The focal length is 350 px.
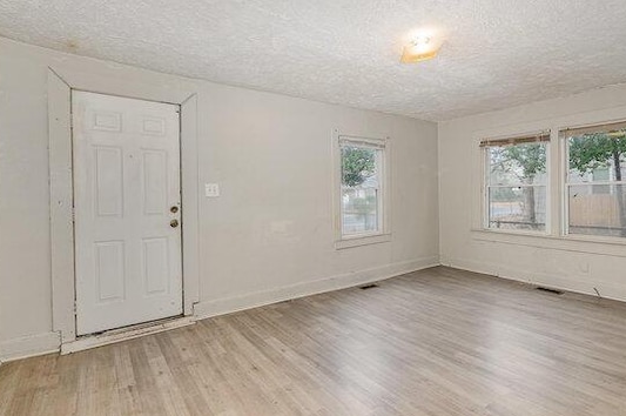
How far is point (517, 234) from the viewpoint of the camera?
468 centimetres

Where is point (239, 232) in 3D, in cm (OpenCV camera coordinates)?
(-80, 26, 381)

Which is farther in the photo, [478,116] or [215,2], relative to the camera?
[478,116]

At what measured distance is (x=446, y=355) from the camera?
2592 millimetres

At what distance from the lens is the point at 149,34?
263cm

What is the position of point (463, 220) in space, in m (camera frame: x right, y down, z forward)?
(2.38, 0.20, 5.36)

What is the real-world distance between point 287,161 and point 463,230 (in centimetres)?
309

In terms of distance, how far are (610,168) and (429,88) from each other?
90.5 inches

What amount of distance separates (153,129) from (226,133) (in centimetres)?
70

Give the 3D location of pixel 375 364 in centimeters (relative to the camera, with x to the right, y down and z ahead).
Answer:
(46, 114, 250)

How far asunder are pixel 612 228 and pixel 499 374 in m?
2.85

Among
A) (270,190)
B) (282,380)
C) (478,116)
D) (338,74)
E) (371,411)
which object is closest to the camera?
(371,411)

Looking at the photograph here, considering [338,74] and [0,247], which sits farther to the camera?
[338,74]

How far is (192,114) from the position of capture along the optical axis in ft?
11.5

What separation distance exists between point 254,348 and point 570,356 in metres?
2.42

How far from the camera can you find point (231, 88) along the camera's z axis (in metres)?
3.76

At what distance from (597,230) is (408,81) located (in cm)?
291

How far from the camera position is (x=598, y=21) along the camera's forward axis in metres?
2.32

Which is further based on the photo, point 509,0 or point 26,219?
point 26,219

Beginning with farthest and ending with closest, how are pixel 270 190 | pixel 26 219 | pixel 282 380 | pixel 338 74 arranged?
pixel 270 190 → pixel 338 74 → pixel 26 219 → pixel 282 380

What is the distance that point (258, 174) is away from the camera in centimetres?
393

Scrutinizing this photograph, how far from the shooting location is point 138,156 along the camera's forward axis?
3.25 meters

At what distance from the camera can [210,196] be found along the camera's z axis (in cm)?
363
